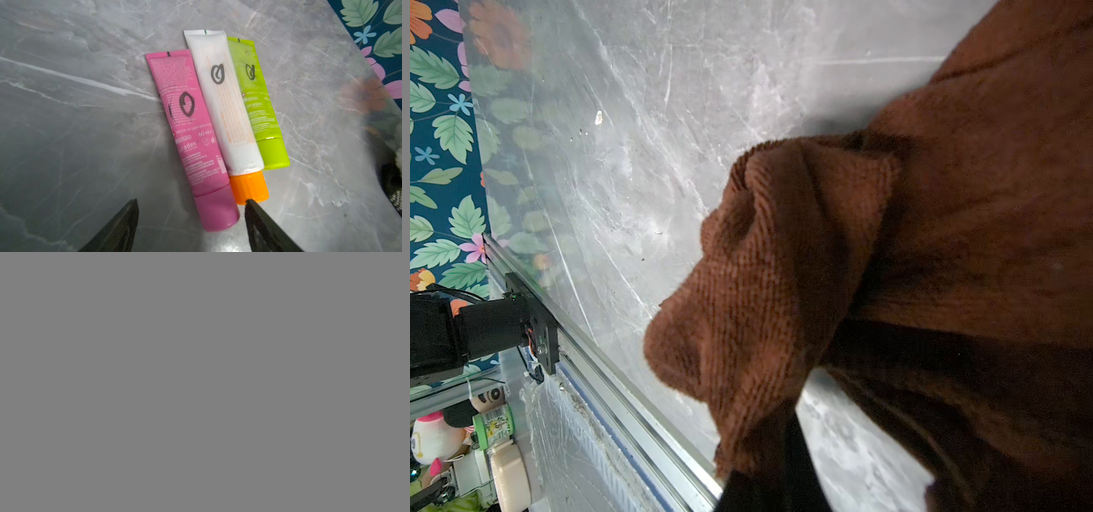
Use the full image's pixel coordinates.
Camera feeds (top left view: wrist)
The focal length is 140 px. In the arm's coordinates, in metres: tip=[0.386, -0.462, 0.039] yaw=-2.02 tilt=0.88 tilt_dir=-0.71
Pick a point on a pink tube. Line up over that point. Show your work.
Pink tube: at (191, 135)
Spot straight below the gripper: (195, 205)
Gap right in the image ≈ -0.004 m
Gap up in the image ≈ 0.046 m
Image right, in the arm's axes = (cos(yaw), sin(yaw)) = (cos(-2.02), sin(-2.02)) = (-0.434, -0.901)
Image up, in the arm's axes = (-sin(yaw), cos(yaw)) = (0.901, -0.434)
Move = gap right · image right + gap up · image up = -0.004 · (-0.434, -0.901) + 0.046 · (0.901, -0.434) = (0.043, -0.016) m
Goal = tip + move = (0.386, -0.462) + (0.043, -0.016) = (0.429, -0.478) m
Distance to move = √(0.043² + (-0.016)²) = 0.046 m
Lined up before the move (within 0.02 m)? 0.046 ≥ 0.02, so no
